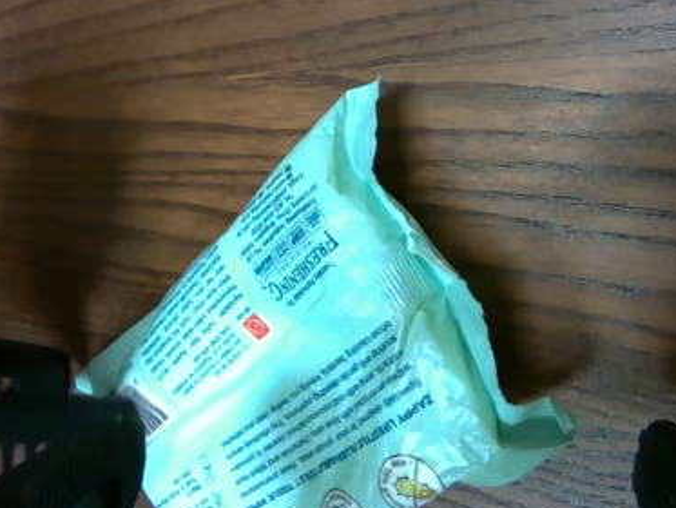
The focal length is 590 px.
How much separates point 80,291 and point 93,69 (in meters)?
0.067

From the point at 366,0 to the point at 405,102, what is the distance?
24 mm

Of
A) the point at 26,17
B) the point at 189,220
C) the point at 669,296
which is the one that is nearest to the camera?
the point at 669,296

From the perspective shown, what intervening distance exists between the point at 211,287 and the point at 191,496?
0.171 feet

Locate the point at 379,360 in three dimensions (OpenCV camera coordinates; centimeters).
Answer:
(0.8, 2.0, 11.1)

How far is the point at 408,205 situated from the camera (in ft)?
0.418

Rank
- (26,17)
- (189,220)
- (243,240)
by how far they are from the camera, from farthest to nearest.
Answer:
(26,17) > (189,220) > (243,240)

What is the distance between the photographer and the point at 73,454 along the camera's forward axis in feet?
0.267

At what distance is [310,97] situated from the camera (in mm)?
136

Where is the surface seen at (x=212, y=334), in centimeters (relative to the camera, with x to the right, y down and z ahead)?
(-2.7, 1.8, 13.5)

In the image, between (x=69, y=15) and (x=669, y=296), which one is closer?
(x=669, y=296)

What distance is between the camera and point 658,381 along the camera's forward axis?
107 millimetres

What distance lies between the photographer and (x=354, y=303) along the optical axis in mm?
113

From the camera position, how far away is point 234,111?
148mm

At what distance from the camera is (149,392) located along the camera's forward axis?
0.489 ft

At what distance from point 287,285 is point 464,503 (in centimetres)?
6.4

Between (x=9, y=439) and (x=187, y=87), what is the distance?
93mm

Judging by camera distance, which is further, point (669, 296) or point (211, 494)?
point (211, 494)

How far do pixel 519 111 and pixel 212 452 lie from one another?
10.2 centimetres

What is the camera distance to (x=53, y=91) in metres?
0.181

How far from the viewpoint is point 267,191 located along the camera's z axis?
0.405ft

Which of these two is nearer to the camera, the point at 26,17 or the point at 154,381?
the point at 154,381

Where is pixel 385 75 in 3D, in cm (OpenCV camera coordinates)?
(1.0, -3.9, 12.6)
